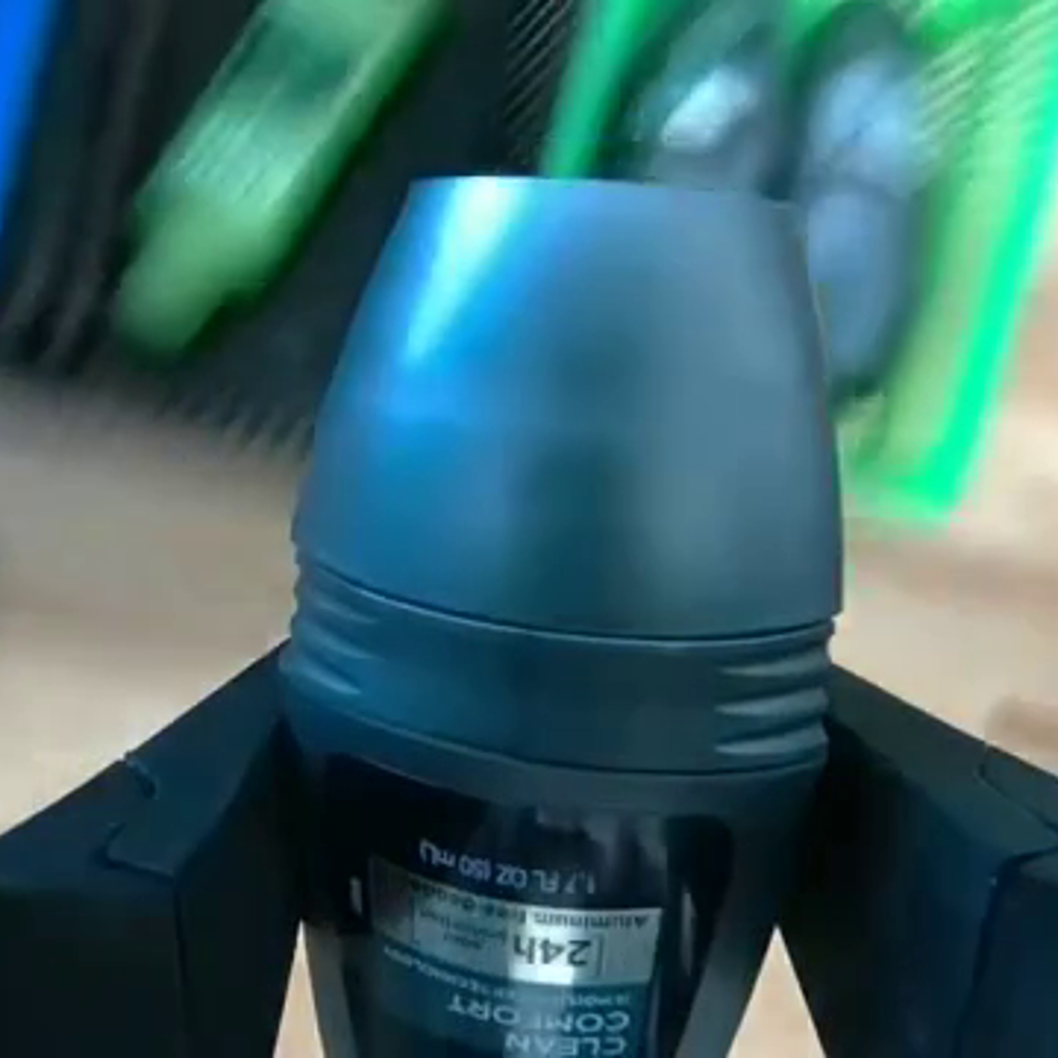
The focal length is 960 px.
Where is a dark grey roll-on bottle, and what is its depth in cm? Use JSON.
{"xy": [568, 524], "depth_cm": 7.0}
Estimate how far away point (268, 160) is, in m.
0.23
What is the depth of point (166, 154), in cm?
23.0
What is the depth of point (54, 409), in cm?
25.3
